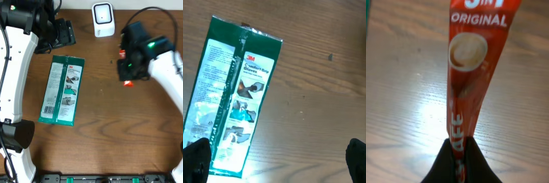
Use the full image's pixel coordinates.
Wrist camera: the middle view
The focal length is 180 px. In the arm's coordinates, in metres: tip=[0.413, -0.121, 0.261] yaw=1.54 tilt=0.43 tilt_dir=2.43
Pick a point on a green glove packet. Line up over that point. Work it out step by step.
Green glove packet: at (233, 96)
Spot straight below the gripper: (240, 86)
Offset right in the image ≈ -0.014 m
Offset up in the image ≈ -0.019 m
Image right, in the arm's axes = (cos(yaw), sin(yaw)) = (cos(1.54), sin(1.54)) = (0.031, 1.000)
Image up, in the arm's axes = (-sin(yaw), cos(yaw)) = (-1.000, 0.031)
Move = offset right · image right + offset up · image up = -0.014 · (0.031, 1.000) + (-0.019) · (-1.000, 0.031) = (0.019, -0.015) m
Goal = tip + move = (0.413, -0.121) + (0.019, -0.015) = (0.432, -0.136) m
Length of the move = √(0.019² + (-0.015)²) = 0.024 m
Lined up to begin with (within 0.02 m)? 0.024 ≥ 0.02, so no
